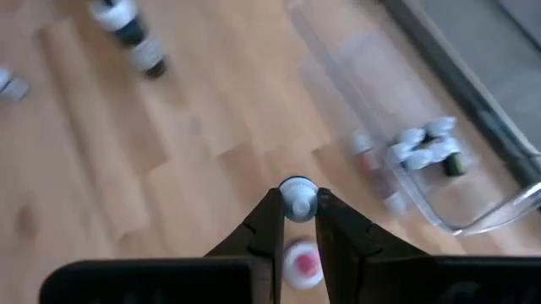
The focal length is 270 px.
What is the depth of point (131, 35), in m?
0.252
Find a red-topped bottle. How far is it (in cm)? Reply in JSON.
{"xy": [302, 262], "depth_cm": 26.3}
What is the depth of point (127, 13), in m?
0.238
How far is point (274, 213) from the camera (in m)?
0.082
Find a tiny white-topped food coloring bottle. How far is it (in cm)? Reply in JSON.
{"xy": [297, 190], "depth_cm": 10.3}
